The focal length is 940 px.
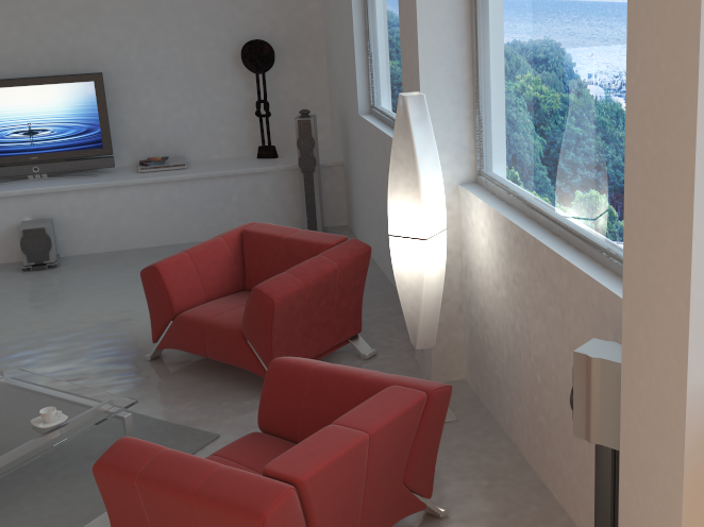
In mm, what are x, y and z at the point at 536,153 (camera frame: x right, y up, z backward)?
(873, 521, -4400)

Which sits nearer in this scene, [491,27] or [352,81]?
[491,27]

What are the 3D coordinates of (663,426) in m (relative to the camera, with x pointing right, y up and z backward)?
(0.93, -0.49, -2.79)

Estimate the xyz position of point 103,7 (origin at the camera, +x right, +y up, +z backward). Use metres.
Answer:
(-2.25, 2.33, -8.70)

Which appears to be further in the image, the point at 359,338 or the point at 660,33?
the point at 359,338

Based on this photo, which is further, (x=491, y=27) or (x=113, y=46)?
(x=113, y=46)

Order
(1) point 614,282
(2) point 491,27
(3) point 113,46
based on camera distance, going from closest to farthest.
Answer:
1. (1) point 614,282
2. (2) point 491,27
3. (3) point 113,46

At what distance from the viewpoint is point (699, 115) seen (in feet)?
7.80

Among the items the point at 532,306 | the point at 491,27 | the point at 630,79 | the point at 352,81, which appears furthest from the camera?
the point at 352,81

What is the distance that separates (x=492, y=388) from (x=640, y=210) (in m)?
2.50

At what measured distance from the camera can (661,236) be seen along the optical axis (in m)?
2.64

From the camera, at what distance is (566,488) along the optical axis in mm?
4206

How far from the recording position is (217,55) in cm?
901

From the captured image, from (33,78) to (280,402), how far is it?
17.7ft

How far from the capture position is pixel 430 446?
3.99 metres

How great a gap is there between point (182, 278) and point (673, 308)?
392cm

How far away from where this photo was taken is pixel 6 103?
28.1 feet

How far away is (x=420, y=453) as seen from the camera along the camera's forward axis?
395cm

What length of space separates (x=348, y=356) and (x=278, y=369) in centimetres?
176

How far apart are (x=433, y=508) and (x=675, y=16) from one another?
2.56 metres

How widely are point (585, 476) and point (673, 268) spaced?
163 cm

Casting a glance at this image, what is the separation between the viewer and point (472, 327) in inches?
211

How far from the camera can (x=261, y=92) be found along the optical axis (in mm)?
9193
